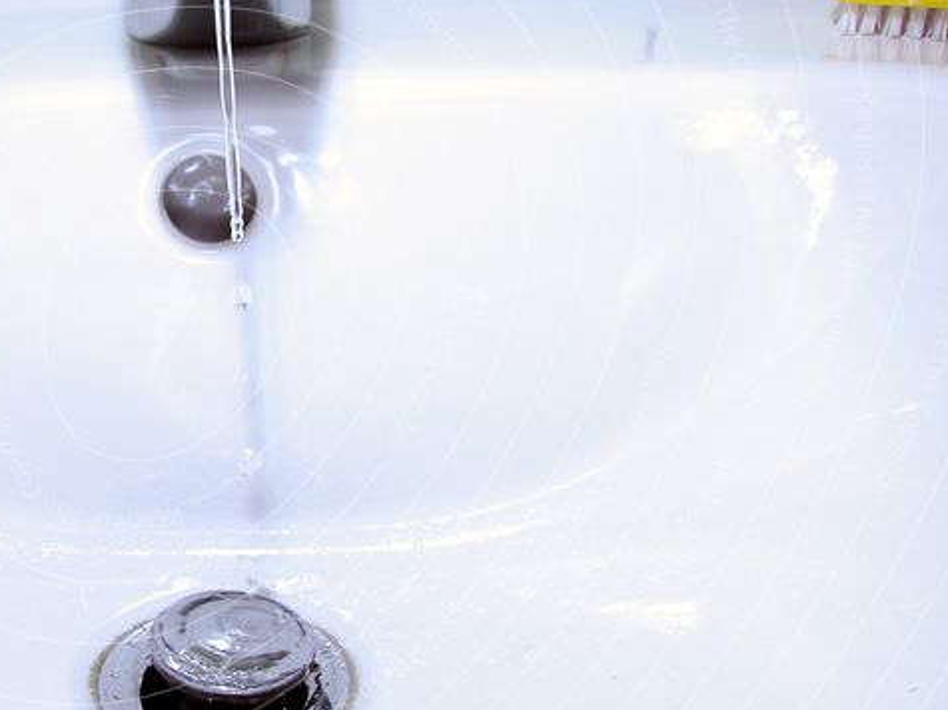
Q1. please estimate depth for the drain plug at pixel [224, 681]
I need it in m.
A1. 0.524

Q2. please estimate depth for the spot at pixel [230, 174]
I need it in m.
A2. 0.556

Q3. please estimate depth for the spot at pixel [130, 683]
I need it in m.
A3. 0.534

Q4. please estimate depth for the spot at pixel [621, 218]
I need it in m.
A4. 0.557

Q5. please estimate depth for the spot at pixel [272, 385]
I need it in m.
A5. 0.570

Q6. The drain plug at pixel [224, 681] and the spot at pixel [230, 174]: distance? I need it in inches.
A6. 5.0

